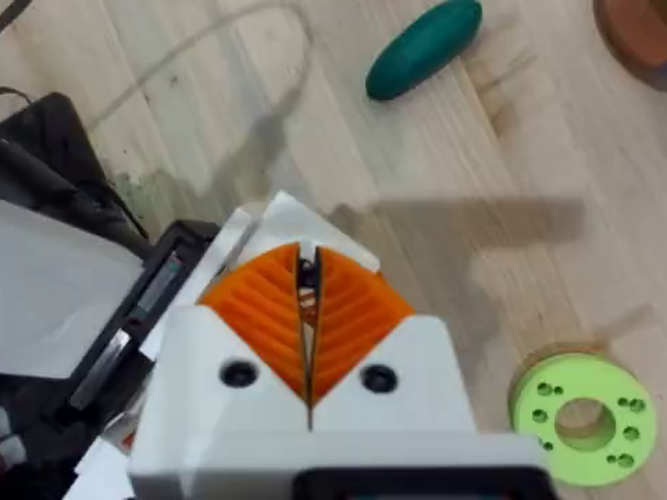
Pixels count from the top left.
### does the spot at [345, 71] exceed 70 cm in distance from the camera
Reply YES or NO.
NO

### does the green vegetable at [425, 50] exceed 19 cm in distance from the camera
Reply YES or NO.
YES

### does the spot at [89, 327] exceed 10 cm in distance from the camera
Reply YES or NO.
YES

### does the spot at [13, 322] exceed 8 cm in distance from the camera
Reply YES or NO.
YES

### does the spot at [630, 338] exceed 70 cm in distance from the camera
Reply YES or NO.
NO

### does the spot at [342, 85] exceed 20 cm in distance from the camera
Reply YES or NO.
YES

